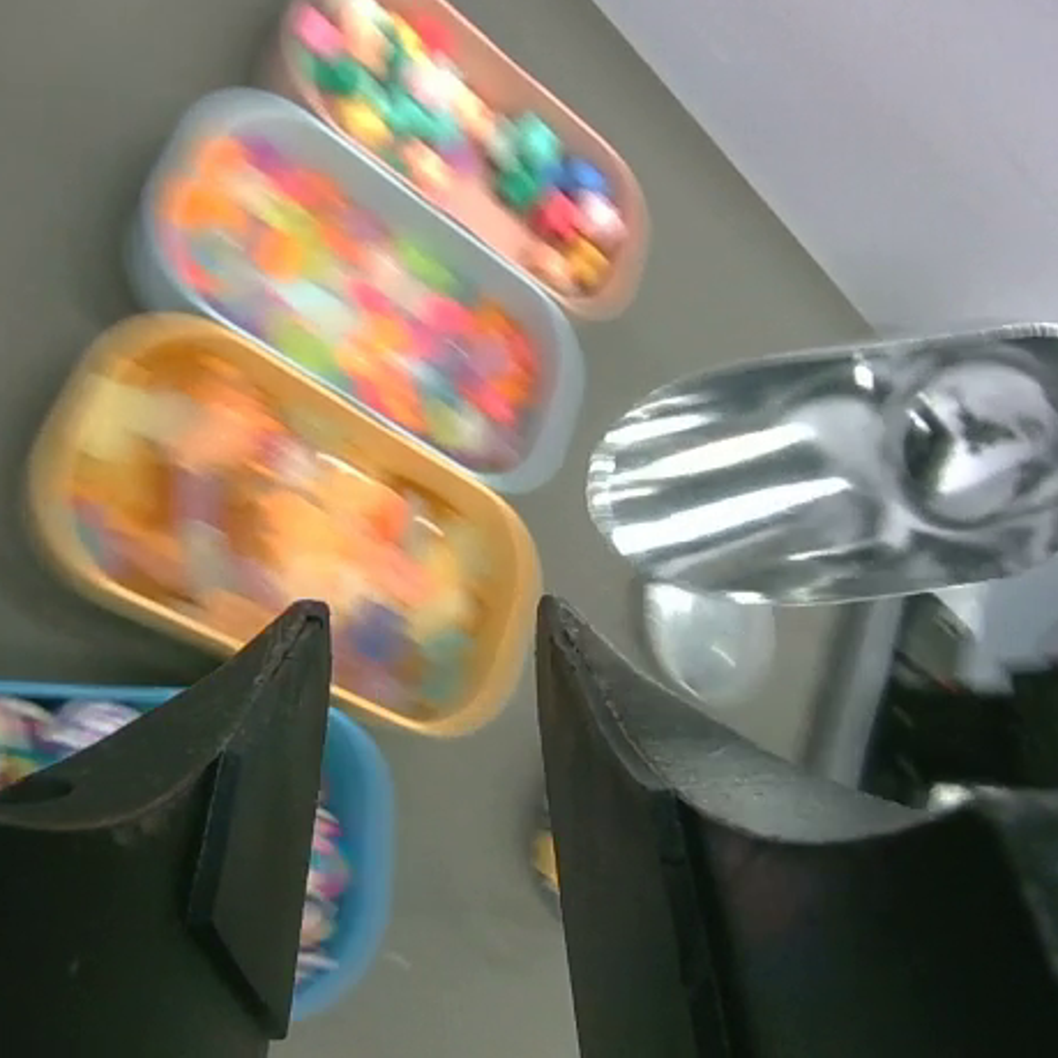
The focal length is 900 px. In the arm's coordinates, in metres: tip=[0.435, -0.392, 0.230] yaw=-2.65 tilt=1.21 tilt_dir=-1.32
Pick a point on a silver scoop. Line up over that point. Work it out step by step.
Silver scoop: at (897, 469)
Going straight down, the gripper lands at: (128, 694)
Error right in the picture ≈ 0.118 m
Error up in the picture ≈ 0.043 m
Picture right, in the arm's axes = (cos(yaw), sin(yaw)) = (cos(-2.65), sin(-2.65)) = (-0.882, -0.472)
Picture up, in the arm's axes = (-sin(yaw), cos(yaw)) = (0.472, -0.882)
Move = error right * picture right + error up * picture up = 0.118 * (-0.882, -0.472) + 0.043 * (0.472, -0.882) = (-0.084, -0.094) m
Target = tip + move = (0.435, -0.392) + (-0.084, -0.094) = (0.351, -0.486) m
Length of the move = sqrt((-0.084)^2 + (-0.094)^2) = 0.126 m
Lined up before moving (within 0.02 m)? 0.126 >= 0.02, so no
